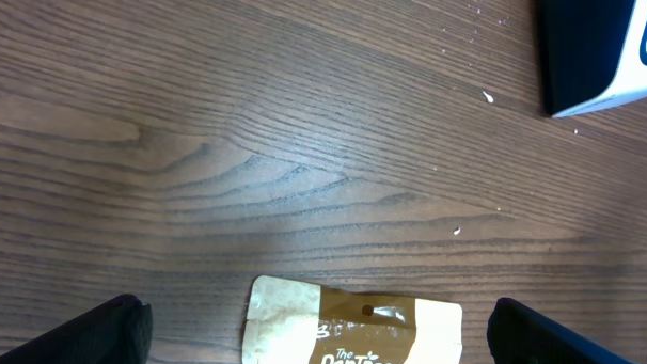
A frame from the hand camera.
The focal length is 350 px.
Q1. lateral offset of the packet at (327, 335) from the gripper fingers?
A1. right: 10 mm

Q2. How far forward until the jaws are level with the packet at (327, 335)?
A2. 84 mm

